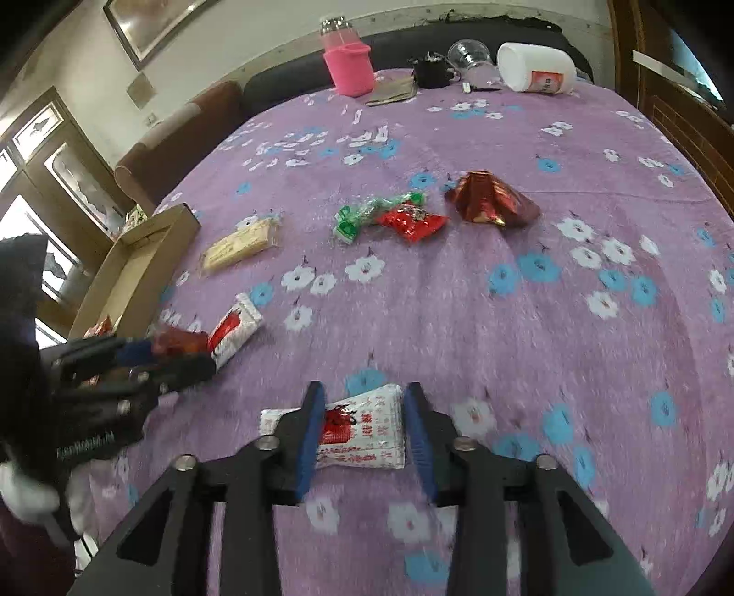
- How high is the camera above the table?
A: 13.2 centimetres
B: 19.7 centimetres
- A
